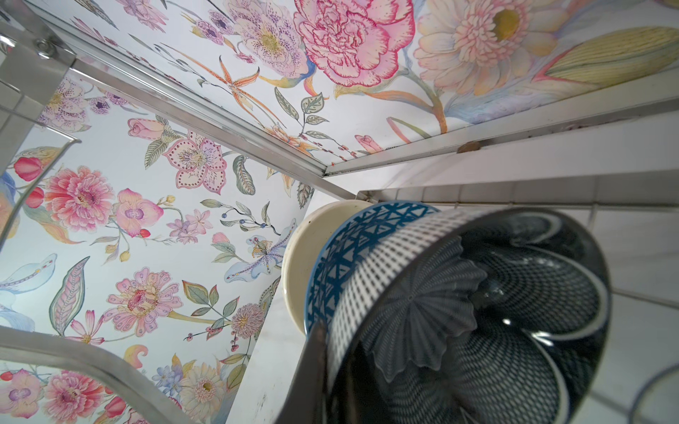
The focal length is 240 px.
The camera depth at pixel (573, 323) is 99 millimetres.
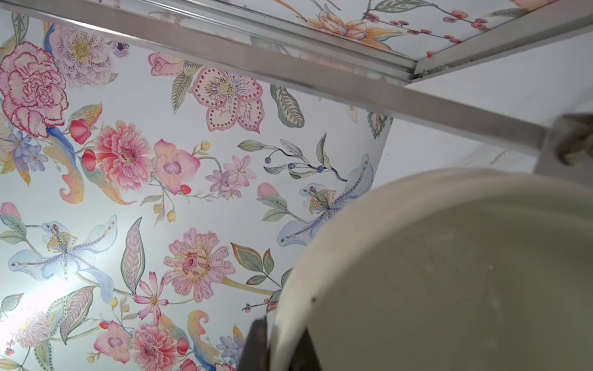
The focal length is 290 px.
The camera depth at pixel (359, 48) is 508 millimetres.
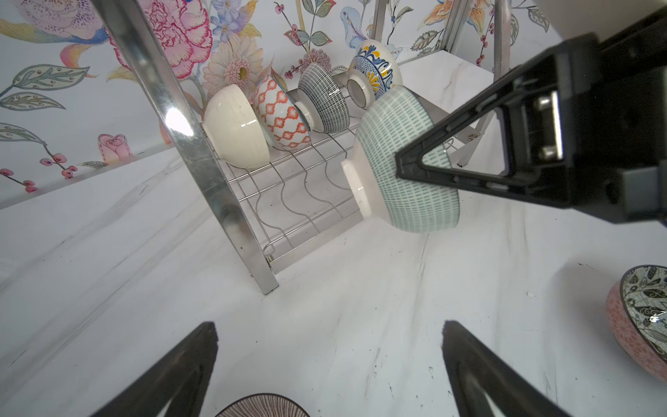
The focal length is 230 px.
The camera depth at pixel (95, 280) is 307 millimetres.
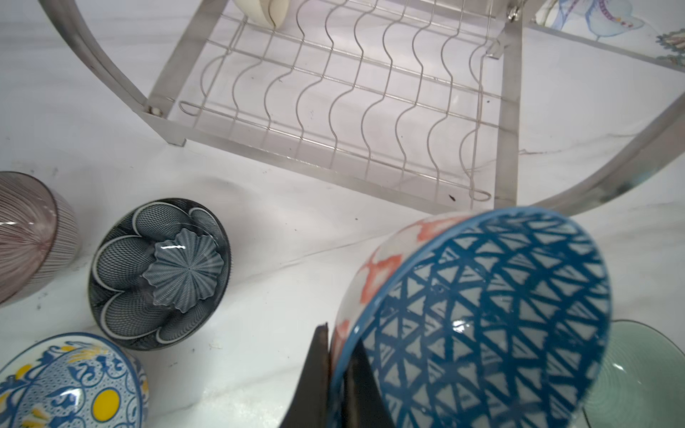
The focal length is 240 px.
The camera depth at pixel (84, 21) is 167 millimetres.
